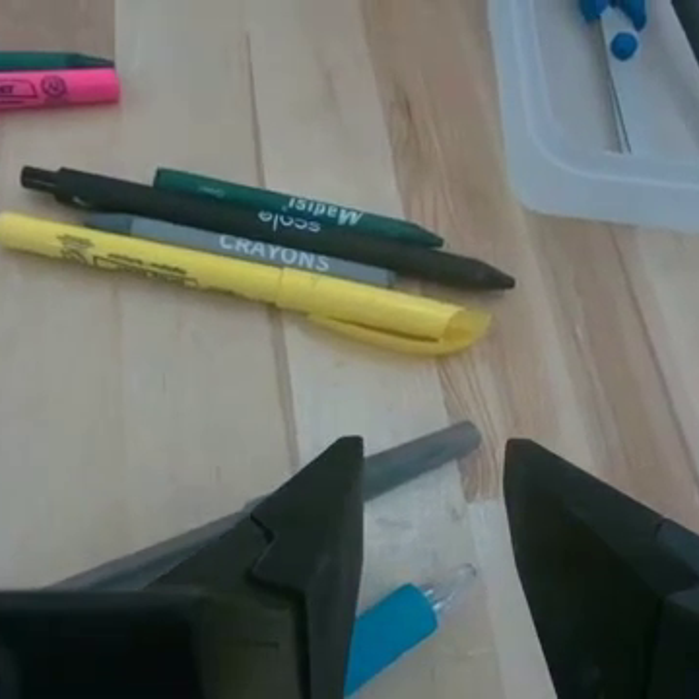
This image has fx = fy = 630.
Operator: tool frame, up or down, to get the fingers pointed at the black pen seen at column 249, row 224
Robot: up
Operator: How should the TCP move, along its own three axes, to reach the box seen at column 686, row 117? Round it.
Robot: right: 4 in, then up: 2 in, then forward: 7 in
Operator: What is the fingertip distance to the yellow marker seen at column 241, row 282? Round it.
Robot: 4 in
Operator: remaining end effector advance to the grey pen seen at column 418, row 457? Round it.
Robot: 2 in
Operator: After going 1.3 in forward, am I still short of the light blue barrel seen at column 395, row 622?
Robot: no
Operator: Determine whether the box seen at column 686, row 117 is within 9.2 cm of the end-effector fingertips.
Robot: no
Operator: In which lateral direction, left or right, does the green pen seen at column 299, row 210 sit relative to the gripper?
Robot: left
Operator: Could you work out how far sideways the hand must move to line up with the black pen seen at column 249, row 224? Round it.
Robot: left: 2 in
